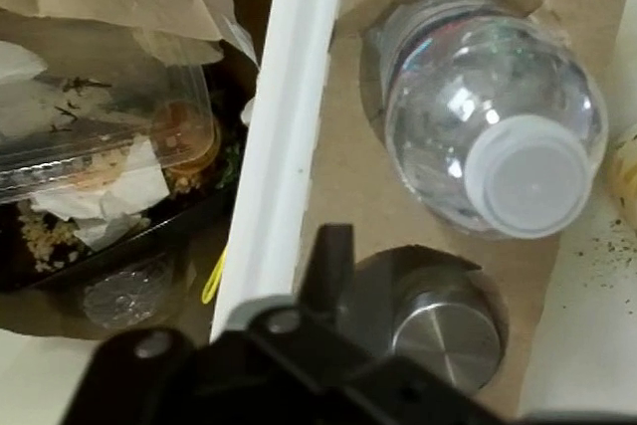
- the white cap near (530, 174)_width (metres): 0.03
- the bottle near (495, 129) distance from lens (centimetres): 17
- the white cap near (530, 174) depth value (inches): 7
